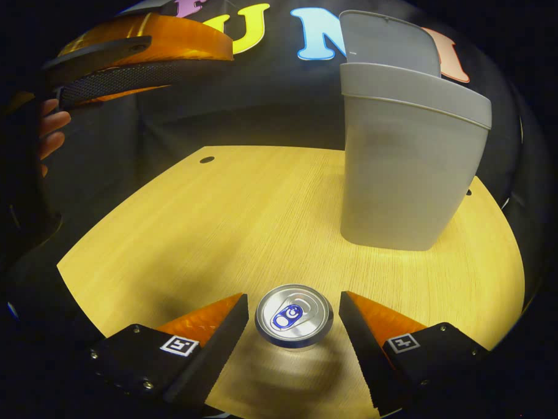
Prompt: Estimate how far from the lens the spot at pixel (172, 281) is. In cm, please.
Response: 26.6 cm.

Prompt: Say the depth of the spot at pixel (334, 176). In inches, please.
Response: 17.7 in.

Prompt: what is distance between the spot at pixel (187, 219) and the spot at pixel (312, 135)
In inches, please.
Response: 18.8 in.

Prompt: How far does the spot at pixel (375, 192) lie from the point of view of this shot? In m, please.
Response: 0.220 m.

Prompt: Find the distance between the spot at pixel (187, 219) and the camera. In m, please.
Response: 0.386 m.

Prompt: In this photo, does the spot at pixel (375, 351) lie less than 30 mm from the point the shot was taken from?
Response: No.

